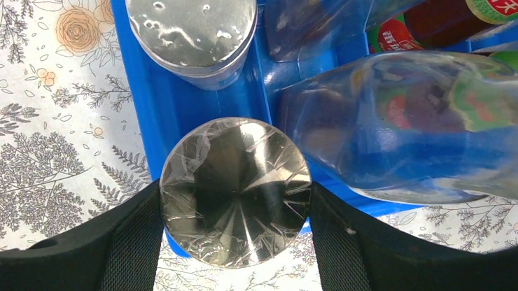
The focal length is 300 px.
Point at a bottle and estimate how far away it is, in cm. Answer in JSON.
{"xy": [411, 121], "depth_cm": 8.7}
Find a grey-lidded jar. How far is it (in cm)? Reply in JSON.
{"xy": [191, 14], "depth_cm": 12.9}
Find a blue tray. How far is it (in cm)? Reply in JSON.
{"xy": [175, 106], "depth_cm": 27.9}
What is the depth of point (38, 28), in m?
0.27
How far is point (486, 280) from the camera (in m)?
0.05
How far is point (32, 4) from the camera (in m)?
0.27
